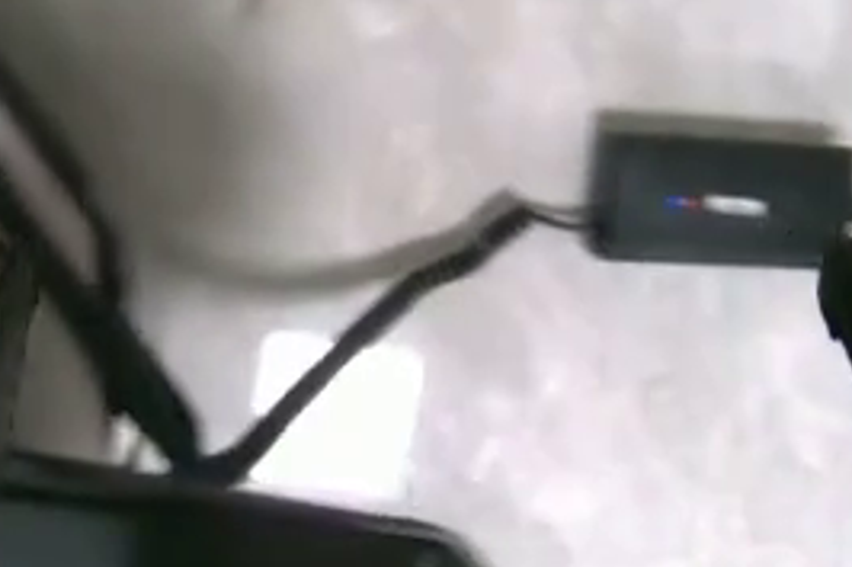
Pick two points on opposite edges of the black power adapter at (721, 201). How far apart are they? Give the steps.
True size ≈ 9.8 cm
Edges: (718, 263), (726, 135)
Size in pixels = √((726 - 718)² + (263 - 135)²) = 128 px
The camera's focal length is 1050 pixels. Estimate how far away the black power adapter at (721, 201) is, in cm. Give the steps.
Distance from the camera = focal length · true size / size in pixels = 1050 · 9.8 / 128 = 80.4 cm
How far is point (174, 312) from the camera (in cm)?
82.1
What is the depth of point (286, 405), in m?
0.850
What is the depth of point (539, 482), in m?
0.889
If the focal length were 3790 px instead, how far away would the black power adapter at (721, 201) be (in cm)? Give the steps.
Distance from the camera = focal length · true size / size in pixels = 3790 · 9.8 / 128 = 290.2 cm
